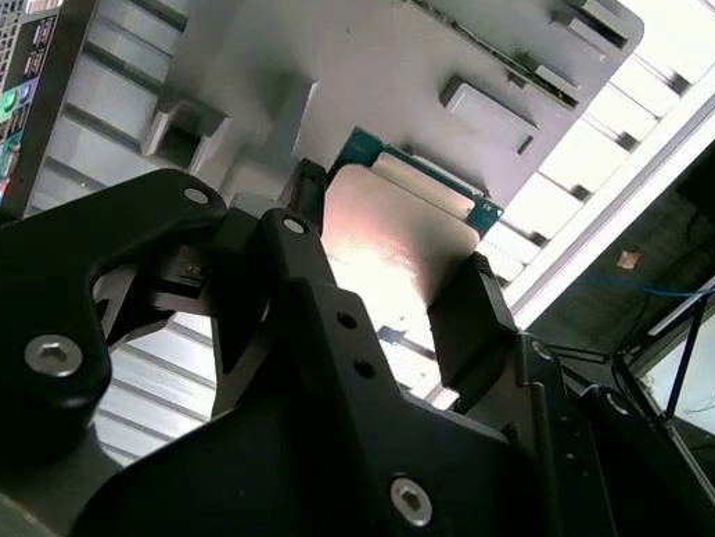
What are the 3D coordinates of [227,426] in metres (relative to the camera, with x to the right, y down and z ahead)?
(-0.017, 0.021, 0.070)

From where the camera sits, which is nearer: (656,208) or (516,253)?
(516,253)

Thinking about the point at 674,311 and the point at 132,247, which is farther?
the point at 674,311

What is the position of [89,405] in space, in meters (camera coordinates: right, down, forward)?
(-0.032, 0.016, 0.063)

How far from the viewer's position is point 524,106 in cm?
31.9

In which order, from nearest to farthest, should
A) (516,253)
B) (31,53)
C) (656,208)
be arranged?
1. (31,53)
2. (516,253)
3. (656,208)

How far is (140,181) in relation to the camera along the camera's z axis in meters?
0.10

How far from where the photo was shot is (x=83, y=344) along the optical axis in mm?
67

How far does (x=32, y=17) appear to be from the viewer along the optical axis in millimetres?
251

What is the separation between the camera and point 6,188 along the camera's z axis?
0.33 meters

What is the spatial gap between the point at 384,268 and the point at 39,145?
0.26 m

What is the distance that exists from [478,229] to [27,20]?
0.24 metres

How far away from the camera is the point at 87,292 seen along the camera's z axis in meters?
0.07

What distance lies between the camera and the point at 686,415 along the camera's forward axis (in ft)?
4.76

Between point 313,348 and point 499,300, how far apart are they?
0.07 meters

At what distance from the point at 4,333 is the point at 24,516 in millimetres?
21

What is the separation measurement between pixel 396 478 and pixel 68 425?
0.129 ft

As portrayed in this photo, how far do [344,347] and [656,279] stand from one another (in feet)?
4.99

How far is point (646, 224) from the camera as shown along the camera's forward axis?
132.3 cm

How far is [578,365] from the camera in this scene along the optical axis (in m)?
1.41

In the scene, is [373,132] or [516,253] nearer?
[373,132]

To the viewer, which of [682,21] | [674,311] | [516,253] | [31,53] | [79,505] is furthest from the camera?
[674,311]

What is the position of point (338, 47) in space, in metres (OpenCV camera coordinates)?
(-0.010, -0.121, 0.301)
